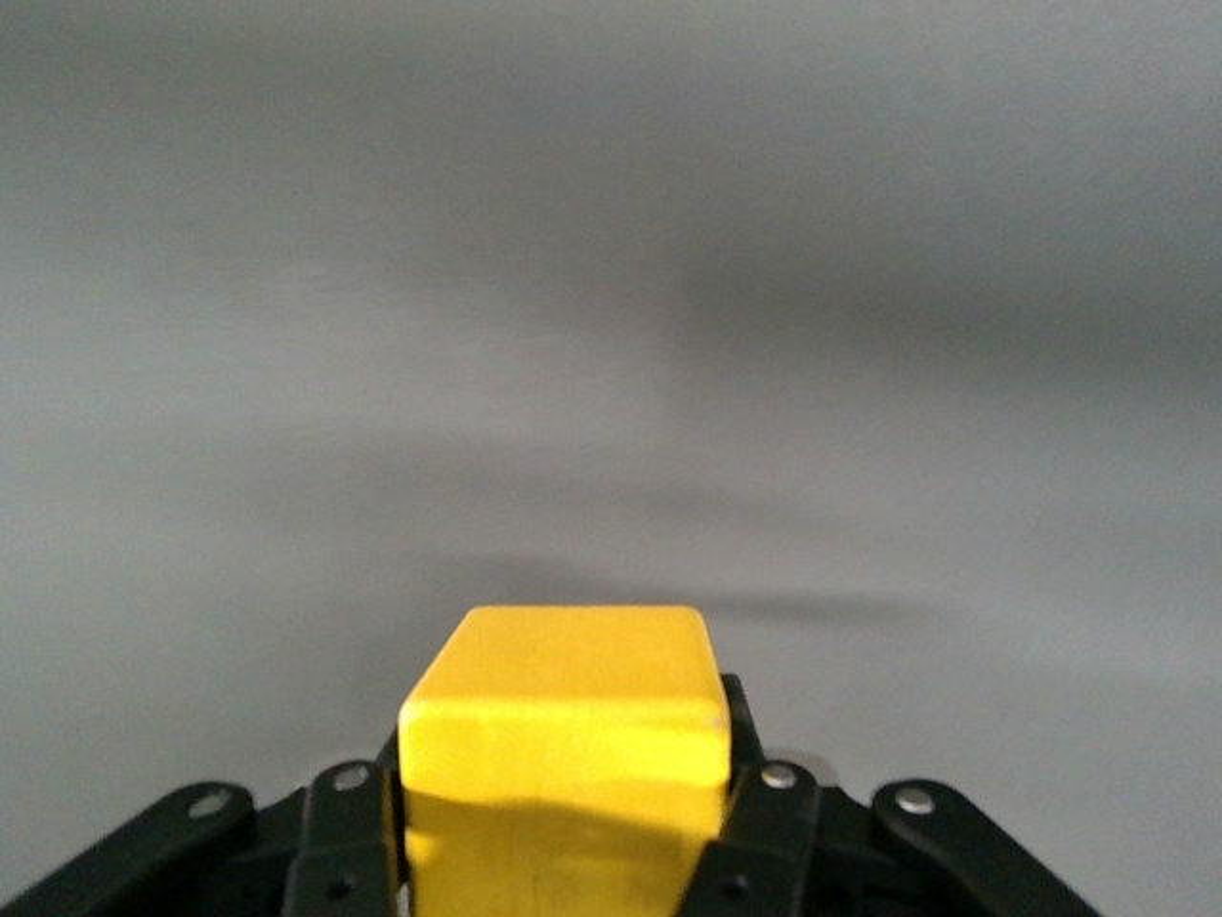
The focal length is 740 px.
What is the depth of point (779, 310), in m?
0.242
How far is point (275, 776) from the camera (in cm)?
27.8
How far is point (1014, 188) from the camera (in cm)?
23.1
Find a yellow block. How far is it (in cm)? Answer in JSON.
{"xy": [566, 730], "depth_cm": 10.5}
